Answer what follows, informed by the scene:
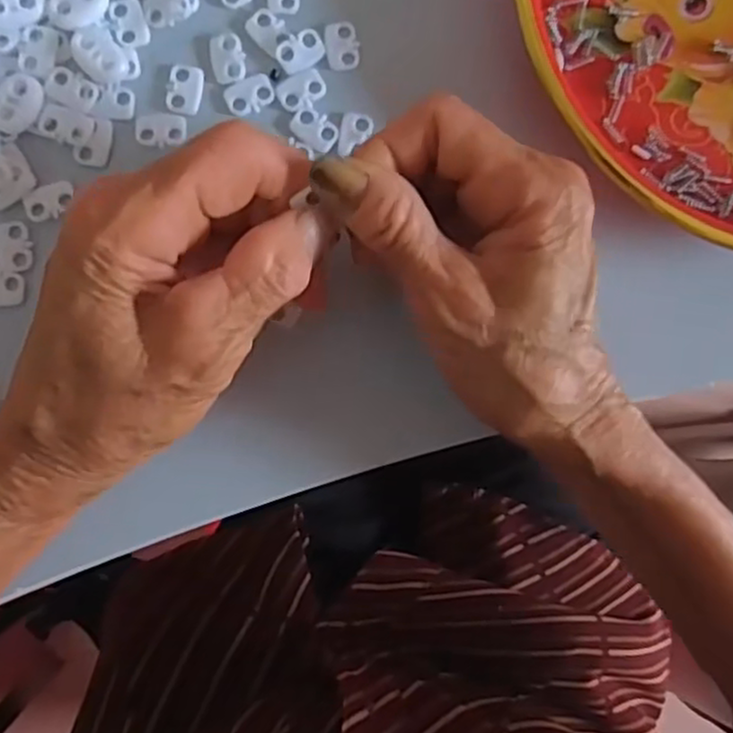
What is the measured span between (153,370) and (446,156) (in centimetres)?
10.3

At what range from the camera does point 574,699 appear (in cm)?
38.4

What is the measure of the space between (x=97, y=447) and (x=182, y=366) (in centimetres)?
3.5

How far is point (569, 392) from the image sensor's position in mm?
213

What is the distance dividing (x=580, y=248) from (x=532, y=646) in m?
0.259

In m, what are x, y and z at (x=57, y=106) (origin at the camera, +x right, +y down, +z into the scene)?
(-0.111, -0.095, 0.264)

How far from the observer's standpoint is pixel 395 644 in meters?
0.396

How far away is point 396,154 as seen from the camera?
0.211 metres

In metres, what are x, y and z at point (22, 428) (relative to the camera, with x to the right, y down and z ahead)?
(-0.093, 0.016, 0.203)

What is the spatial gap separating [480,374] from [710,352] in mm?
136

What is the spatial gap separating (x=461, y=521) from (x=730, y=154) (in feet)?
0.798

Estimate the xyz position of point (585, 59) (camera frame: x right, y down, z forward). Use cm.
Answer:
(8.6, -12.0, 27.0)

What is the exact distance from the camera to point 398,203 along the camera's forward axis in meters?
0.201

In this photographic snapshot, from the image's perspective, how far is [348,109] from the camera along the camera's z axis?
27.3cm

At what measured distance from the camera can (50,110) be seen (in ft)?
0.863

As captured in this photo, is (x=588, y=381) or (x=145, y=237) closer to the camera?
(x=145, y=237)

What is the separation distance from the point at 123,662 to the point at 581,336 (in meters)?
0.293

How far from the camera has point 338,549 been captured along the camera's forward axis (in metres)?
0.419

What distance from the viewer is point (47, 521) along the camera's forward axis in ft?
0.738
